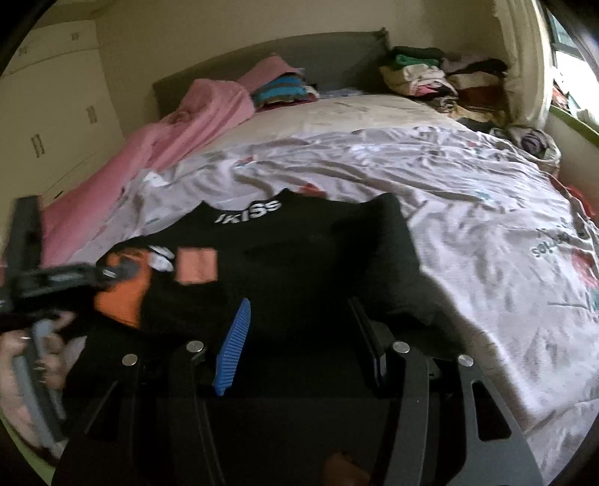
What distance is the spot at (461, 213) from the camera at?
The spot at (461, 213) is at a depth of 9.8 inches.

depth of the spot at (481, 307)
Seen from the camera, the spot at (481, 307) lies at a depth of 6.0 inches.

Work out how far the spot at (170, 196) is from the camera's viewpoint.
The spot at (170, 196) lies at roughly 16.7 inches from the camera.

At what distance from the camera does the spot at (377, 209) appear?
The z-distance from the camera to the spot at (377, 209) is 9.6 inches.

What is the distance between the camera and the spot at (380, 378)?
The spot at (380, 378) appears at a camera distance of 2.5 inches.

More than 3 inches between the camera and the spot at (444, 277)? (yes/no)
yes

